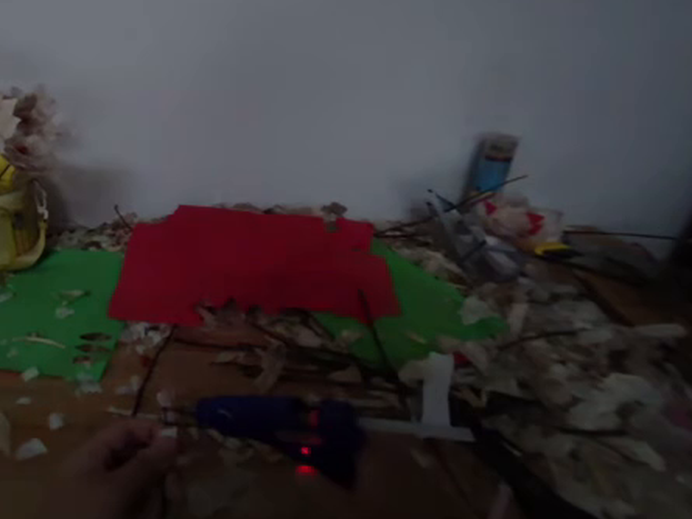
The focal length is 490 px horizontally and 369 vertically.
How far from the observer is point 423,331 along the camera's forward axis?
0.57 m

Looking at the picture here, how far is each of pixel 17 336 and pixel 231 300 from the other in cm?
22.0

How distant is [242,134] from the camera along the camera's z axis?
60.2 cm

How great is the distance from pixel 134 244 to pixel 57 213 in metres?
0.16

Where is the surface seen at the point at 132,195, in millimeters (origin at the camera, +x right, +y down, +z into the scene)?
(-279, -102, 626)

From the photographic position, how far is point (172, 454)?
1.075ft

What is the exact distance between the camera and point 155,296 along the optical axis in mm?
522

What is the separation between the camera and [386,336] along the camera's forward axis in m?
0.55

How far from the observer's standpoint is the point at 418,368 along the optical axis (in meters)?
0.51

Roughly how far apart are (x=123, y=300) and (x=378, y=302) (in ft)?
0.87

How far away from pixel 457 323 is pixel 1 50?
641mm

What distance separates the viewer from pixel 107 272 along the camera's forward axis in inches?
22.00

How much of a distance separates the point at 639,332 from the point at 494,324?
12.3 cm

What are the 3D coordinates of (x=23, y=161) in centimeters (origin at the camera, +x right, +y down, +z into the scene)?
(-29.8, -11.0, 39.3)

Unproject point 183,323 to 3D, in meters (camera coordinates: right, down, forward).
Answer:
(-0.162, 0.090, 0.518)

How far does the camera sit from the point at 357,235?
2.174 ft

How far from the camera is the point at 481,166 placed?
723mm
